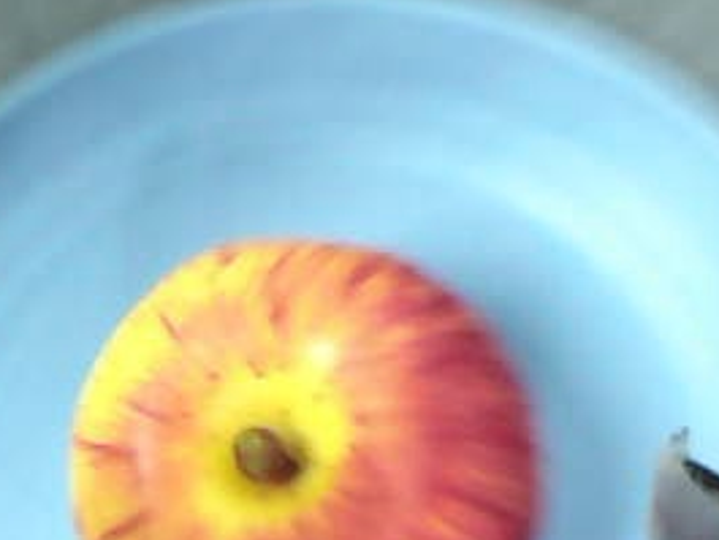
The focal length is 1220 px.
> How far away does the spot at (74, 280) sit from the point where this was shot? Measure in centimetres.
24.1
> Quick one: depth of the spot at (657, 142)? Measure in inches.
9.6
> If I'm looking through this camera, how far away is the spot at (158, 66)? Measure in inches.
9.3
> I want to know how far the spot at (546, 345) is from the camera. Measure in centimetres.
23.8
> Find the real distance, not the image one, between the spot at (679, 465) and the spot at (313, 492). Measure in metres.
0.065
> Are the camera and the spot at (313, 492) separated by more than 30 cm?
Nope
